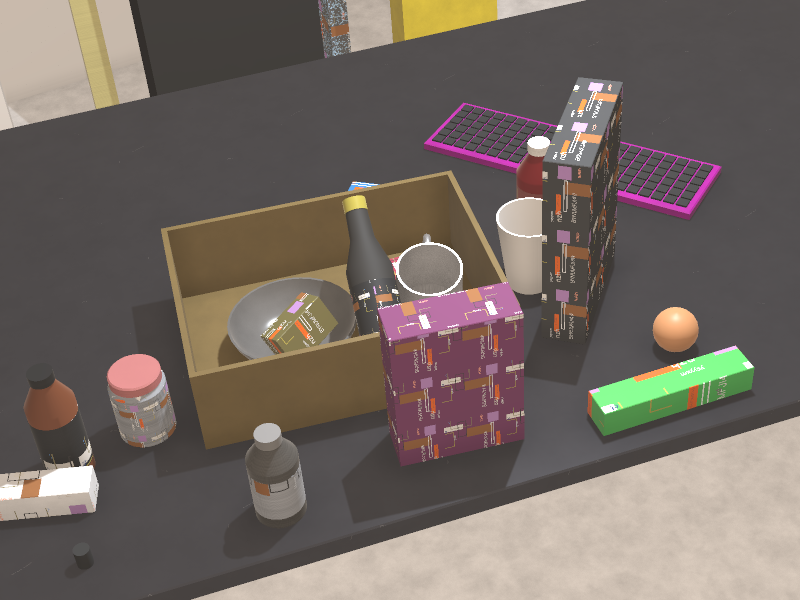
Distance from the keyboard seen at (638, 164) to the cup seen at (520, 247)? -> 34 centimetres
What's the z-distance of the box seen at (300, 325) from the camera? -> 161 centimetres
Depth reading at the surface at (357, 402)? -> 161 centimetres
